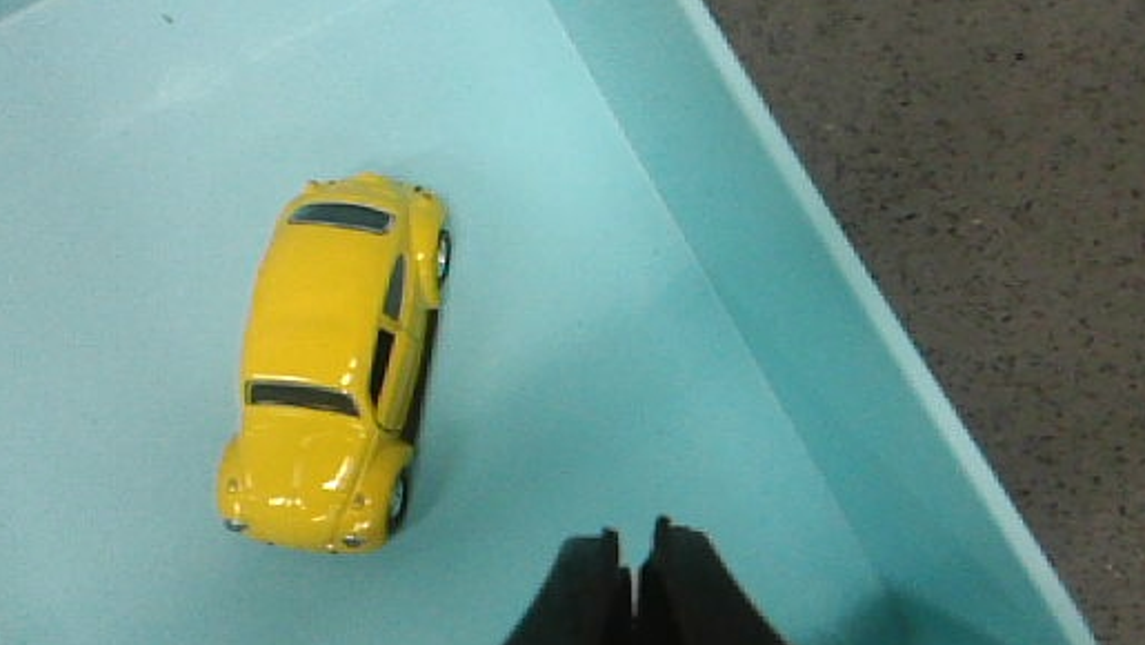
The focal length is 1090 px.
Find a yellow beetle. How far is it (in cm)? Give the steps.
Position in the image: (312, 474)
Endpoints: (301, 548), (368, 174)
Span in the image = sqrt((368 - 301)**2 + (548 - 174)**2) = 380 px
Real span ~ 10.2 cm
Distance = focal length * real span / span in the image = 1090 * 10.2 / 380 = 29.3 cm
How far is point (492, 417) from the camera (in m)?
0.305
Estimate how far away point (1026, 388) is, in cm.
30.6
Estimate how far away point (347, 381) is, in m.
0.273
